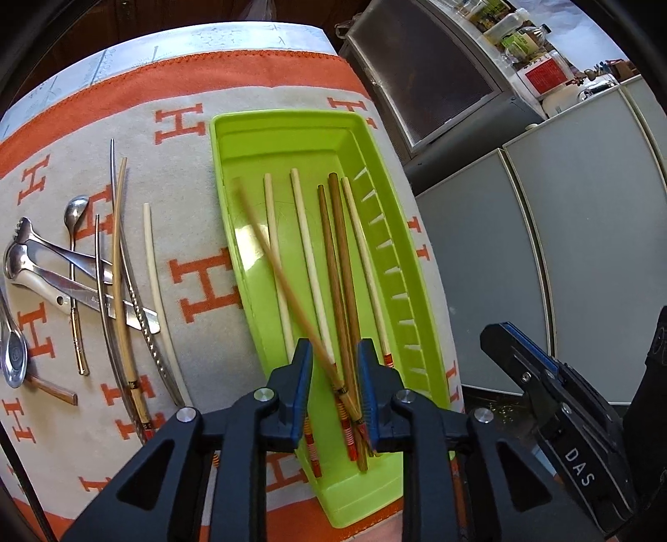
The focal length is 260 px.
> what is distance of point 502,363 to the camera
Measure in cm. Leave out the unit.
11.2
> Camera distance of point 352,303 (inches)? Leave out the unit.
7.3
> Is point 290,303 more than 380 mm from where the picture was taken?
Nope
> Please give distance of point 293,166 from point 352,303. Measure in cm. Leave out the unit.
11.7
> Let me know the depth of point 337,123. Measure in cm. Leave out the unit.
17.4
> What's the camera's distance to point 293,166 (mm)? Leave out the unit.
190
